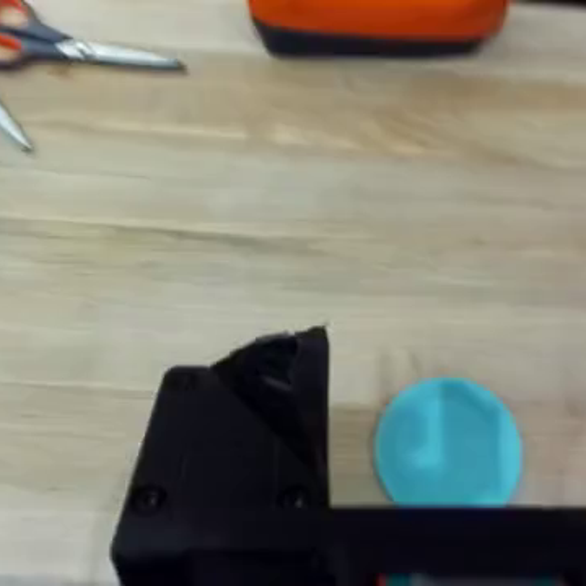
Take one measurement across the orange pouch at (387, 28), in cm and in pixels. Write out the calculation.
Actual size ≈ 21.8 cm
Edge pixels: (259, 28), (498, 28)
Size in the image = 498 - 259 = 239 px
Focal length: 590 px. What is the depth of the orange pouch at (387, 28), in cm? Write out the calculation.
Distance = focal length · actual size / size in the image = 590 · 21.8 / 239 = 53.8 cm
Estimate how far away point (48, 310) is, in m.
0.484
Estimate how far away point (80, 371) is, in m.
0.472
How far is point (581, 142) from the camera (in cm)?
55.1
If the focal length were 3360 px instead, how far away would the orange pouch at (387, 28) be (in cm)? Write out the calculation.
Distance = focal length · actual size / size in the image = 3360 · 21.8 / 239 = 306.5 cm
